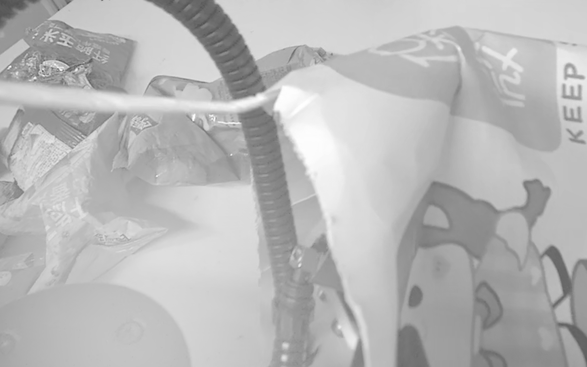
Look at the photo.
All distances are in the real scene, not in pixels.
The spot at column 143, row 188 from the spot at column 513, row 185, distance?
Around 38.6 centimetres, point to point.

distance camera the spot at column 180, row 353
I'd estimate 13.9 centimetres.

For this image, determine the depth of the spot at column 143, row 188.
Roughly 46.6 centimetres from the viewpoint.

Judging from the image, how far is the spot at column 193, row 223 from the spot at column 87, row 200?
It comes to 8.4 centimetres.

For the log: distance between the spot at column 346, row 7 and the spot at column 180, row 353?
Roughly 50.4 centimetres.

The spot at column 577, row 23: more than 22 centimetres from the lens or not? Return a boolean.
true

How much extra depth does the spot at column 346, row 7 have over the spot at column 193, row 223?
About 14.4 centimetres.

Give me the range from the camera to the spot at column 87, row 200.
36.7 centimetres or so.

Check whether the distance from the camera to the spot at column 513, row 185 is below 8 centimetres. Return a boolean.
false

